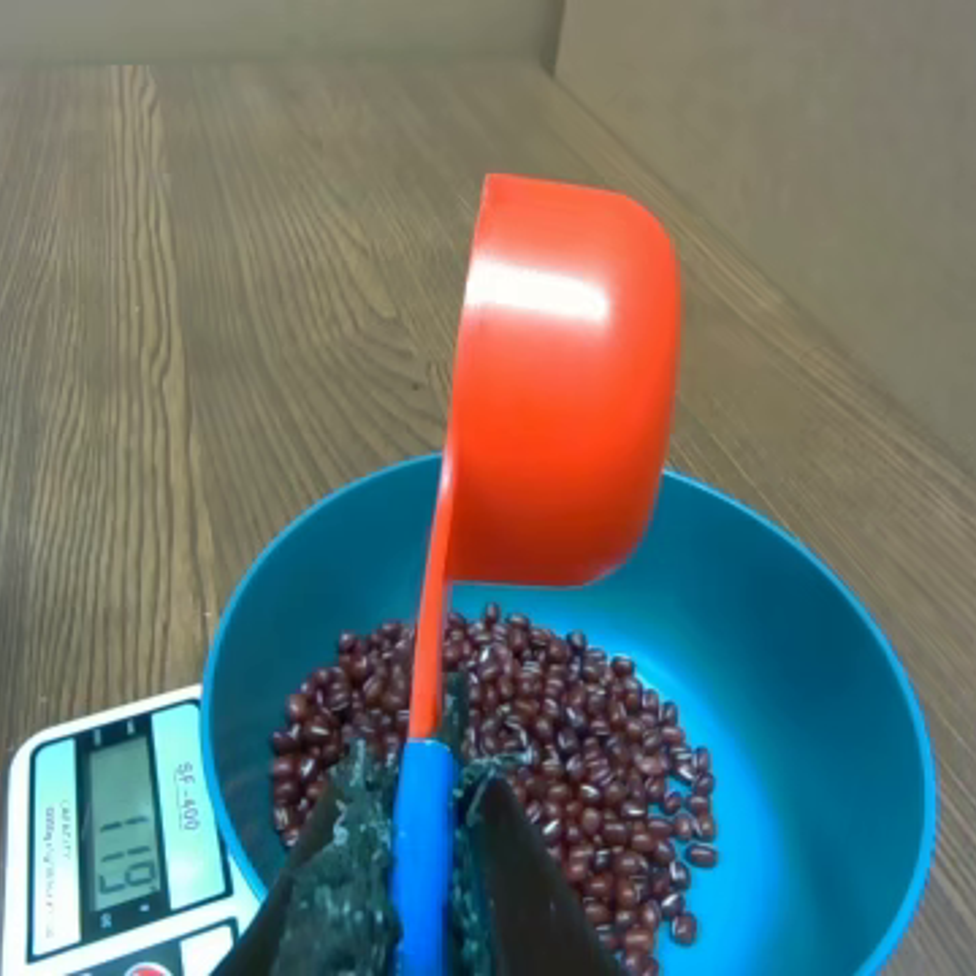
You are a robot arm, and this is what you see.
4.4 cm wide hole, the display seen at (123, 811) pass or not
Yes
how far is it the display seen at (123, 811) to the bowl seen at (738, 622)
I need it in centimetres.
19.5 cm
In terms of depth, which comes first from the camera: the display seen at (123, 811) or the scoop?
The scoop
